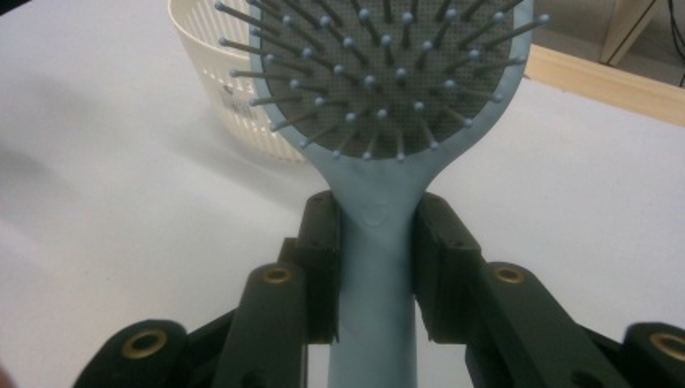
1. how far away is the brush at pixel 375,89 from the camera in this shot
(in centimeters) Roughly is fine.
8
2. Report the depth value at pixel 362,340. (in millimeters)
92
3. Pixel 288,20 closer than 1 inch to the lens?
No
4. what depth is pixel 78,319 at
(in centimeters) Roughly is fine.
22
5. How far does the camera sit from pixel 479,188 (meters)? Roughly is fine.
0.28
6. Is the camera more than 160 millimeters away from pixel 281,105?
No
